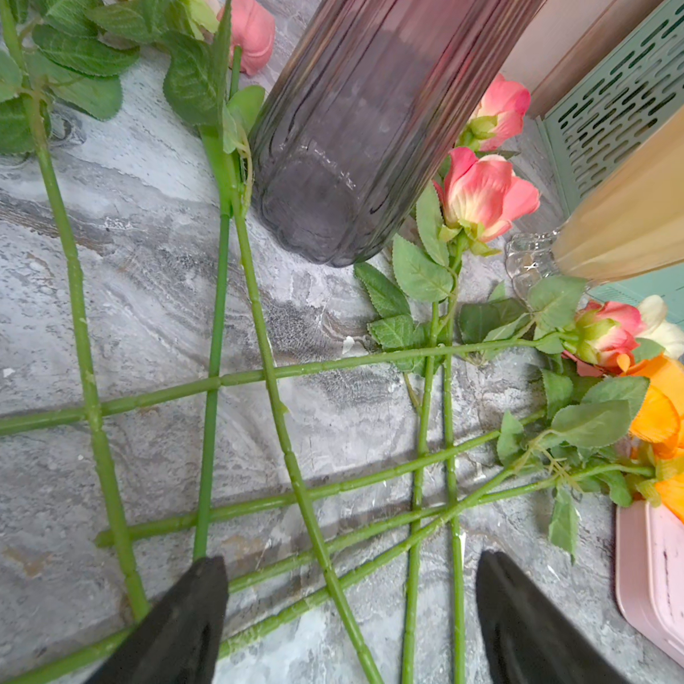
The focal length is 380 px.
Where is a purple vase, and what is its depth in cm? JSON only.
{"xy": [393, 67], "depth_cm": 15.5}
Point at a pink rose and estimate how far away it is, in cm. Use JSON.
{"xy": [488, 198], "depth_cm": 26.9}
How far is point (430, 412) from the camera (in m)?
0.248
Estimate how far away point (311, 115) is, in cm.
17.6
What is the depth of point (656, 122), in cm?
38.2
